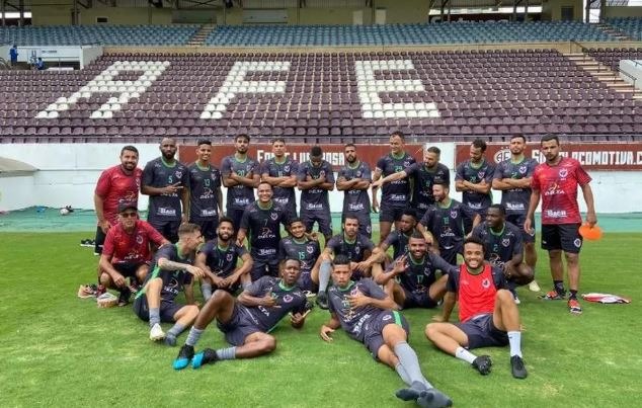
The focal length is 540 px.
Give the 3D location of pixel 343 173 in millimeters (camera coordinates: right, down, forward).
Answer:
(341, -454, 8062)

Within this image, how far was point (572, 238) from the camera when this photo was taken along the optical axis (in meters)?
6.39

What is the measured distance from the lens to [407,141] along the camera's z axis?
14.9 m

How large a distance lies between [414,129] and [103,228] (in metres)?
11.0

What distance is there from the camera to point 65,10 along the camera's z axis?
1242 inches

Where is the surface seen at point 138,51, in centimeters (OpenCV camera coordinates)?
(-897, -750, 2647)

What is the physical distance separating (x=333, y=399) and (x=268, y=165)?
15.8ft

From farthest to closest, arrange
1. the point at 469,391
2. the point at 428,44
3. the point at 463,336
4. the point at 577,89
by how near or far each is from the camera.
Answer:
the point at 428,44
the point at 577,89
the point at 463,336
the point at 469,391

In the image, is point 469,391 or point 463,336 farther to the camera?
point 463,336

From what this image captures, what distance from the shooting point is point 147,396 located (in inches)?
154

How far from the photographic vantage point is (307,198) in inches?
321

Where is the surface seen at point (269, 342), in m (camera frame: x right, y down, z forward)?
(-0.45, 1.22, 4.75)

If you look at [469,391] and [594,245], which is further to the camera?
[594,245]

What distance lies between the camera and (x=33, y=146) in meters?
15.3

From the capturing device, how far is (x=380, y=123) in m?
16.8

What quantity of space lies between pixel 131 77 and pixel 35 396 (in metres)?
20.5

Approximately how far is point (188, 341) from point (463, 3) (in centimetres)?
3299

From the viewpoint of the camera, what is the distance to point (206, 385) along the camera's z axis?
4.08m

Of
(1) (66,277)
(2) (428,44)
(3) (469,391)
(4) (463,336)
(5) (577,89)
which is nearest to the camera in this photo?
(3) (469,391)

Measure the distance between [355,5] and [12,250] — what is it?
26015mm

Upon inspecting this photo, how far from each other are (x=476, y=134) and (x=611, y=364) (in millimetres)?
11864

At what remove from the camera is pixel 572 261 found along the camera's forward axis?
6.35 m
